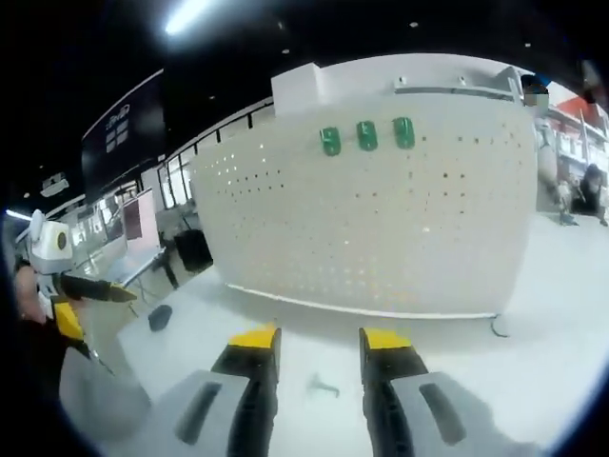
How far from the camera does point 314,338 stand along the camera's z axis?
0.329 metres

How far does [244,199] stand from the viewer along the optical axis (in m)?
0.385

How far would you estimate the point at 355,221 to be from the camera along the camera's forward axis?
1.007 feet

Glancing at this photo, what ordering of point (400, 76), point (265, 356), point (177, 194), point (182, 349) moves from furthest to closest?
point (177, 194)
point (400, 76)
point (182, 349)
point (265, 356)

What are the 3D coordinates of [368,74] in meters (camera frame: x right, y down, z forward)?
(0.718, -2.200, 2.081)

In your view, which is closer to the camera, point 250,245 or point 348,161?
point 348,161

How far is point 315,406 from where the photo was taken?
0.200 m

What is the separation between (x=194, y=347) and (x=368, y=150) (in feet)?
1.592

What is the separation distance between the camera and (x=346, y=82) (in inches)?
88.36

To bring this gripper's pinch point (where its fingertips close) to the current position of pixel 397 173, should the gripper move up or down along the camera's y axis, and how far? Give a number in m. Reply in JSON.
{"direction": "up", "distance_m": 0.138}

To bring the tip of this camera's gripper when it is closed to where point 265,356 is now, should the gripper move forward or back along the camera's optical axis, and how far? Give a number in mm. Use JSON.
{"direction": "back", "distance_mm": 57}

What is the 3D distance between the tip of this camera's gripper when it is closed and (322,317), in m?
0.277

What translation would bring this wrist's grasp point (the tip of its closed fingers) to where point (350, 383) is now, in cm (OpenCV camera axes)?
(3.7, 16.1, 10.2)

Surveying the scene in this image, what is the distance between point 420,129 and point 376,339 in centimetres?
25.5

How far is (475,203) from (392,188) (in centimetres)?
12.8

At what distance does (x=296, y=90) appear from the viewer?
93.45 inches

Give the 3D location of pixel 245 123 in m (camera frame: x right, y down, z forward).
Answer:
(-1.546, -2.373, 3.674)

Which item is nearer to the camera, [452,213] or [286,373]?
[452,213]

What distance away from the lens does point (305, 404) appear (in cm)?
20.4

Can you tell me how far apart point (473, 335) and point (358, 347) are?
8.32 inches

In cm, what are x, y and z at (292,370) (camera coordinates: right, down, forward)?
(-3.9, 21.9, 26.5)

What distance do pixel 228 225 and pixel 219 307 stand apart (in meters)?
0.214

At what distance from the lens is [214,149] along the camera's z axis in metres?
0.370

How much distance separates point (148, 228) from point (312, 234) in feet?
2.286

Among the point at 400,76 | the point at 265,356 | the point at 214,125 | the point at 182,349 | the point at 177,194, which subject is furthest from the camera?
the point at 177,194

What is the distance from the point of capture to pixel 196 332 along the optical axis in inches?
14.04

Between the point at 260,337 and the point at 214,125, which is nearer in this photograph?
the point at 260,337
